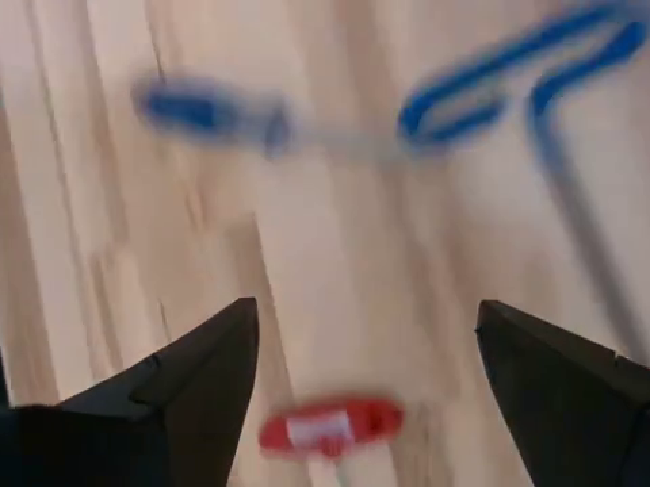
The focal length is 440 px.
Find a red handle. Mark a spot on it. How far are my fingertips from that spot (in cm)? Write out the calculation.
Where the fingertips would meet: at (370, 321), depth ≈ 10.9 cm
Red handle: at (328, 426), depth ≈ 21.2 cm
Forward = object depth - fingertip depth = 21.2 - 10.9 = 10.3 cm
Right of the fingertips ≈ -1.0 cm
Down from the fingertips ≈ 6.9 cm
Straight-line distance = √(forward² + right² + down²) = √(10.3² + (-1.0)² + 6.9²) = 12.4 cm
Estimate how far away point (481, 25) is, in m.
0.199
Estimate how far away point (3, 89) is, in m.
0.308
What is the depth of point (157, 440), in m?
0.057
